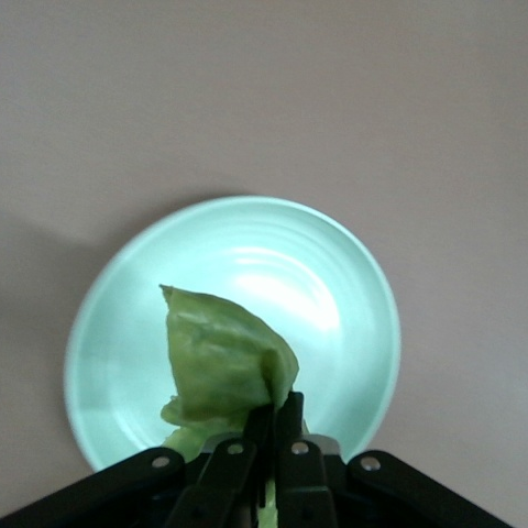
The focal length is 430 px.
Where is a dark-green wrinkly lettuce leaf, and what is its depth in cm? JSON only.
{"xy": [219, 365], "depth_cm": 14.7}
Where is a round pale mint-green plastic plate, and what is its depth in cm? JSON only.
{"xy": [113, 330], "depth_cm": 21.9}
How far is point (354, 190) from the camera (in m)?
0.278
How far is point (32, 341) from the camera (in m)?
0.217
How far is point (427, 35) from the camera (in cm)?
28.5
